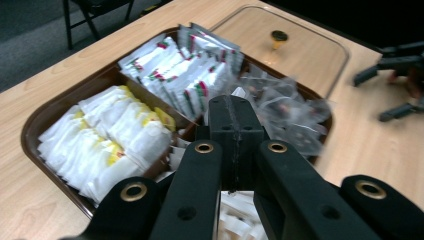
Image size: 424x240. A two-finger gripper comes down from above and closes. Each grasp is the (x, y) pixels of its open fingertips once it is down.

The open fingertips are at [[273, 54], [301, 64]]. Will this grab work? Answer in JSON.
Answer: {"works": false, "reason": "slips"}

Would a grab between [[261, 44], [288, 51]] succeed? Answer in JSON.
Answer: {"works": true}

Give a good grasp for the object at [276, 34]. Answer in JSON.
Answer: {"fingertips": [[261, 42], [288, 52]]}

